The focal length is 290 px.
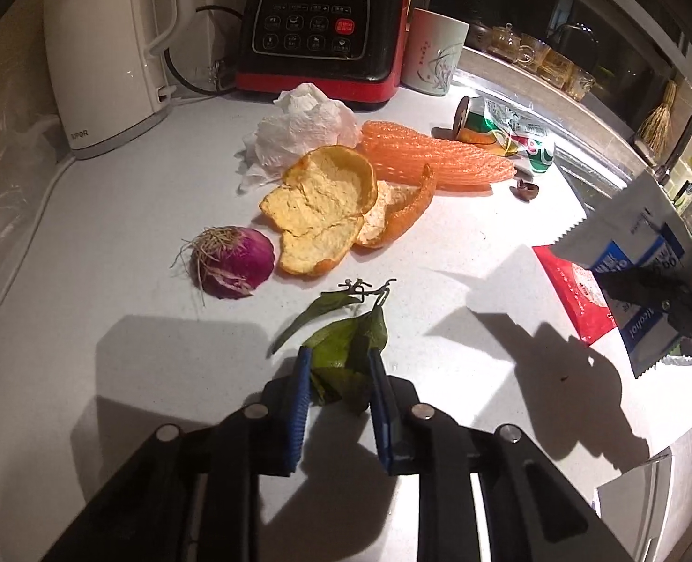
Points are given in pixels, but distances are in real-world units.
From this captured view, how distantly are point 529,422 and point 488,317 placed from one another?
0.220 feet

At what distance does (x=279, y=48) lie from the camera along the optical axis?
22.4cm

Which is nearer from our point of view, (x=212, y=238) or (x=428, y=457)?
(x=428, y=457)

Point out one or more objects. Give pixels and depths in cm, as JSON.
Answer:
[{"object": "onion scrap", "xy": [233, 262], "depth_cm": 13.3}, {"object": "worktop", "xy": [108, 247], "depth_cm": 14.5}, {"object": "green leaves", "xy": [343, 346], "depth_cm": 12.0}]

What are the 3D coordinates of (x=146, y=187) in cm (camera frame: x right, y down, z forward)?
(-15.7, -7.6, 18.0)

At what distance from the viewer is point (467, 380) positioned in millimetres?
131

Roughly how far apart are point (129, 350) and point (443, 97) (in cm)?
48.8

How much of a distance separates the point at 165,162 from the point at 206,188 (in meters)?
0.069

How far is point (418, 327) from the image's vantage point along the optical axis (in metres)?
0.144

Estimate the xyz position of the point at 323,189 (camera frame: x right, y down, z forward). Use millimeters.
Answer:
(-13, -55, 168)

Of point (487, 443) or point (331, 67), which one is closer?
point (487, 443)

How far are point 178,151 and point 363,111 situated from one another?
19.8cm

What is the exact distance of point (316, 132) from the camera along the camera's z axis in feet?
0.551

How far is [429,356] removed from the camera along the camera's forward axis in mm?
136

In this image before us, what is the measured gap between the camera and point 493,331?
149 mm

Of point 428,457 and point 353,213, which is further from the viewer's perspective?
point 353,213

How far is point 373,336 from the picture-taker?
0.123 metres

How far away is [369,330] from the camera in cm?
12.4
